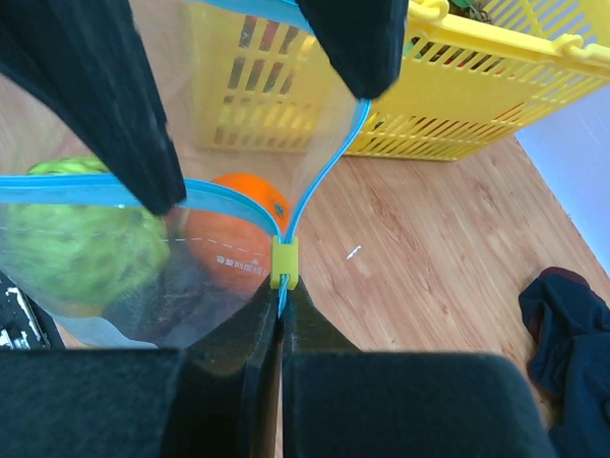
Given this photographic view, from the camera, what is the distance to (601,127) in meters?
0.593

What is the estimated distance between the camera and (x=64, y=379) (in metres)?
0.032

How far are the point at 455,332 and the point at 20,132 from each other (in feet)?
1.664

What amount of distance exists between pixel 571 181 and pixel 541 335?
295 mm

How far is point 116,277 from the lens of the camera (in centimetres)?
18.7

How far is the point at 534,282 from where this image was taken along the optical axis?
0.535 m

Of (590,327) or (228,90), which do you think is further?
(590,327)

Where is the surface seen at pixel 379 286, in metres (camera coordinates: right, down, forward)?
(0.086, 0.066, 0.456)

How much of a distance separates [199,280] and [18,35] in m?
0.130

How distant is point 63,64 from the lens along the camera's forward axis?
6.1cm

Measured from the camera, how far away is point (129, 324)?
7.68 inches

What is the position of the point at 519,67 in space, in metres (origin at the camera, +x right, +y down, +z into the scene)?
(0.187, -0.141, 0.345)

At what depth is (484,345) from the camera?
1.594 ft

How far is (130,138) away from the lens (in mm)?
64

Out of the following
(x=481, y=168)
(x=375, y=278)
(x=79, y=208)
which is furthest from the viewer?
(x=481, y=168)

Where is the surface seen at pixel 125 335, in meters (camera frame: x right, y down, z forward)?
(-0.091, 0.054, 0.198)

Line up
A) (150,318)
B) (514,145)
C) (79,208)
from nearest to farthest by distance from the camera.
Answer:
(79,208) < (150,318) < (514,145)

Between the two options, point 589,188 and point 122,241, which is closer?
point 122,241

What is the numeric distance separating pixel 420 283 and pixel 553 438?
23.1 centimetres

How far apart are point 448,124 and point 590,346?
12.18 inches

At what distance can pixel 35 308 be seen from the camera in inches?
12.55

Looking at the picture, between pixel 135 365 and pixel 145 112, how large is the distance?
0.043 metres

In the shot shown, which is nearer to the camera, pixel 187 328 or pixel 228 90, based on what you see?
pixel 187 328
